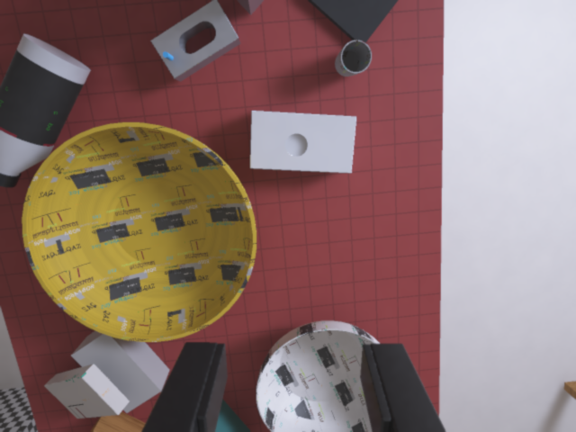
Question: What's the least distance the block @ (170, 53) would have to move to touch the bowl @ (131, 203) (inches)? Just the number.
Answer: 2.0

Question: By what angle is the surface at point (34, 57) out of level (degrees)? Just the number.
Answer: 3

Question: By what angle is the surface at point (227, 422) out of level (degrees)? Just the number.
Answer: 90

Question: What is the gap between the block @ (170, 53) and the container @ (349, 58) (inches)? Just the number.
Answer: 4.0

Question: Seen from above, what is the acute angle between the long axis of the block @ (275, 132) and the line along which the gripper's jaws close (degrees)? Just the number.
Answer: 3

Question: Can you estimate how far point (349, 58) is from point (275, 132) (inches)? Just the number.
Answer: 4.6

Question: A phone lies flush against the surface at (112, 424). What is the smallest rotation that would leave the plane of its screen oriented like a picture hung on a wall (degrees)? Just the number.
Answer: 0

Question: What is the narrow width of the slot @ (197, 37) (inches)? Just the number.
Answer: 0.8

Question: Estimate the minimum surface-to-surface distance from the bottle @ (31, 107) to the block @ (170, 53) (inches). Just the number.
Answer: 2.7

